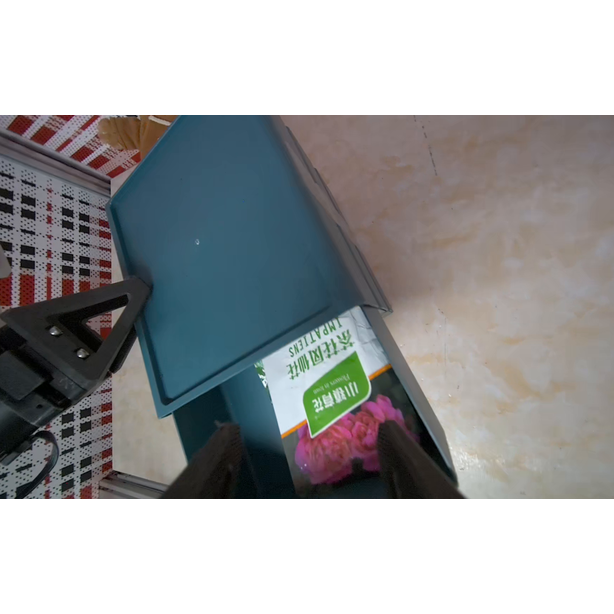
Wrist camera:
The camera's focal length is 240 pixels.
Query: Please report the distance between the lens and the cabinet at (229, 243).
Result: approx. 18.0 cm
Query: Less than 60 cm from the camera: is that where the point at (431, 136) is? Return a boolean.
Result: true
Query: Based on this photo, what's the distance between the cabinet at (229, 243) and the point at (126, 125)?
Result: approx. 44.2 cm
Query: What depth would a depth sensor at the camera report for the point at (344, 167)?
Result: approx. 37.8 cm
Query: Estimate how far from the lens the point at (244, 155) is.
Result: approx. 17.9 cm
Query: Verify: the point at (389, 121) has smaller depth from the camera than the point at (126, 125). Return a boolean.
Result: true
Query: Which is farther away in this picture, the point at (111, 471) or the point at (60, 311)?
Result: the point at (111, 471)
